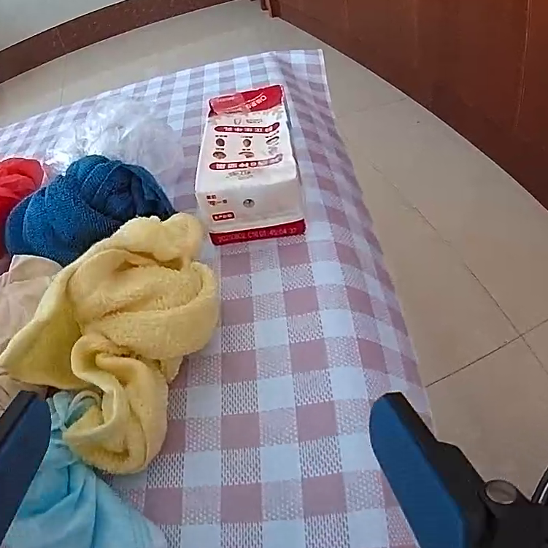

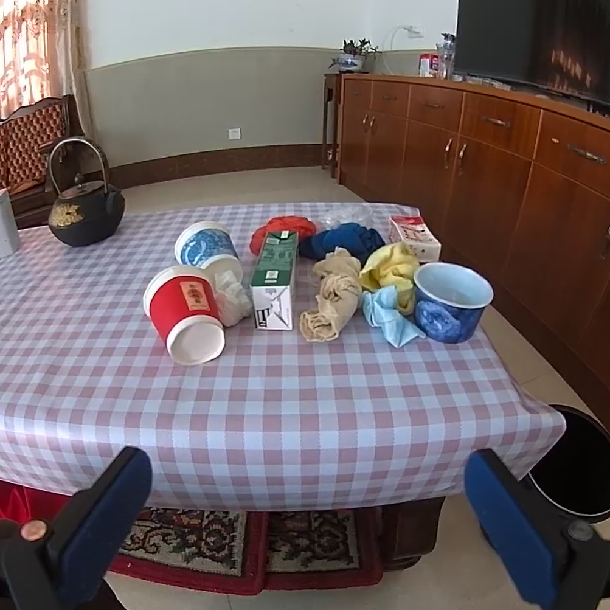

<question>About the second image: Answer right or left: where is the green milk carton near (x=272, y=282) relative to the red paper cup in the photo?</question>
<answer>Right.</answer>
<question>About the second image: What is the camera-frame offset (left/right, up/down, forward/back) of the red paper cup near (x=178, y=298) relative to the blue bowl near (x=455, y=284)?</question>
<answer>Left 28.1 cm, down 2.5 cm, back 6.7 cm.</answer>
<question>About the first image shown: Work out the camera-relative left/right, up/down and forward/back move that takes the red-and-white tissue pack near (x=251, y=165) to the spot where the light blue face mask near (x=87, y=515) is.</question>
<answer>Left 6.4 cm, down 13.8 cm, back 8.6 cm.</answer>
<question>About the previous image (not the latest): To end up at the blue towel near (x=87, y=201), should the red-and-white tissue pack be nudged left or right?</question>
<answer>Left.</answer>
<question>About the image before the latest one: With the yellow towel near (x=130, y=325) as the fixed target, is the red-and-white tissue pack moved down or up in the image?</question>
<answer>Down.</answer>
